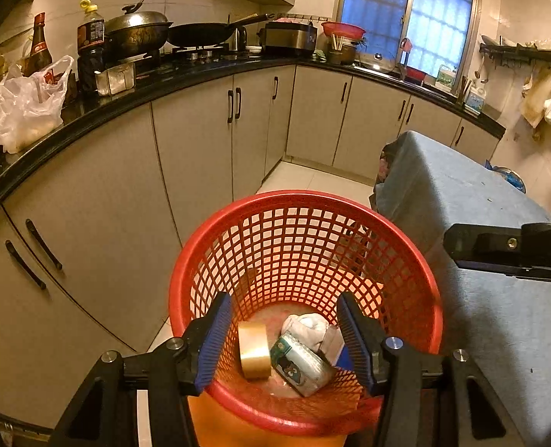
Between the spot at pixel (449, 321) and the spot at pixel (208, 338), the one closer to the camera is the spot at pixel (208, 338).
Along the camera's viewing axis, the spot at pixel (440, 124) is 1121 mm out.
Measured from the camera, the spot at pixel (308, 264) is 280 mm away.
